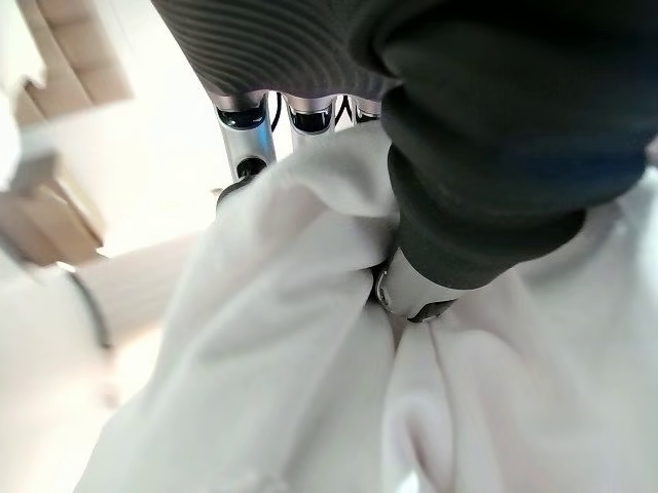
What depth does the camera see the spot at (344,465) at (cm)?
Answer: 8cm.
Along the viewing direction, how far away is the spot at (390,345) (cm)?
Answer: 9cm.
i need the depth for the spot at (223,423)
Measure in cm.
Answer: 8cm.
